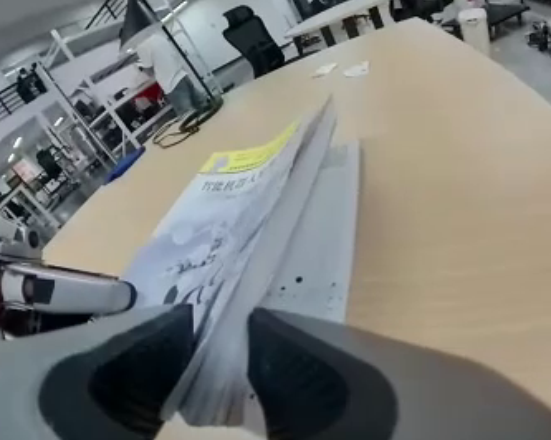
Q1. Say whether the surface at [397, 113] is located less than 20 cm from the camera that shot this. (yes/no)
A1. No

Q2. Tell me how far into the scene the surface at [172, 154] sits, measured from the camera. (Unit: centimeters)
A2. 53 cm

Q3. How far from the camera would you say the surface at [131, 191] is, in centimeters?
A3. 48 cm

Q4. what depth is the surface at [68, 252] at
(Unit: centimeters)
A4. 40 cm

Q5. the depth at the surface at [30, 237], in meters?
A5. 0.16 m

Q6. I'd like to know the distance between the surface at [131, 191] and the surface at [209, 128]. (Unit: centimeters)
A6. 23 cm

